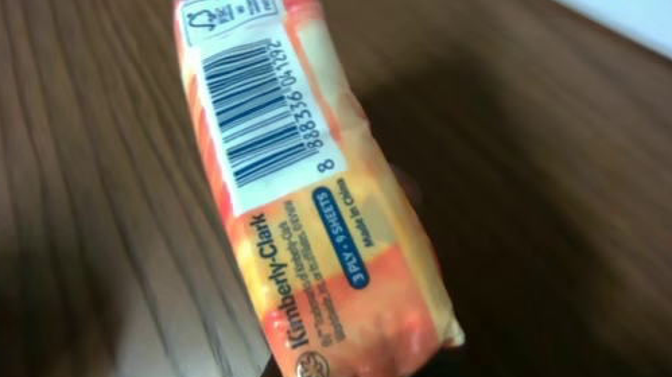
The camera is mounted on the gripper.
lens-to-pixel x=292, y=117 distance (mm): 70
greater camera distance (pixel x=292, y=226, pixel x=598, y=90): pixel x=598, y=90
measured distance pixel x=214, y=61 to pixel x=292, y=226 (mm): 33
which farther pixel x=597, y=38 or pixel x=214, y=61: pixel x=597, y=38
